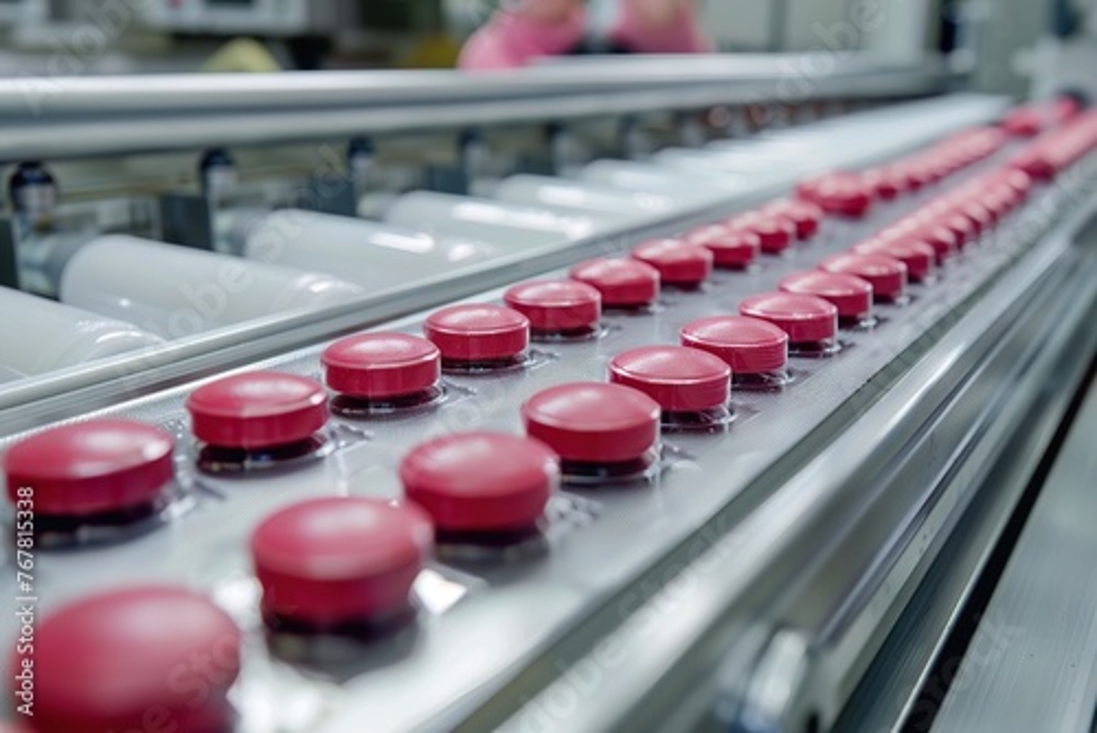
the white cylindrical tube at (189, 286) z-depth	32.9 centimetres
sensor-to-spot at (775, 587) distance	23.1 centimetres
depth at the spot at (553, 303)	30.9 centimetres
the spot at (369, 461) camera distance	25.3 centimetres
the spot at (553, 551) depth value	23.0 centimetres
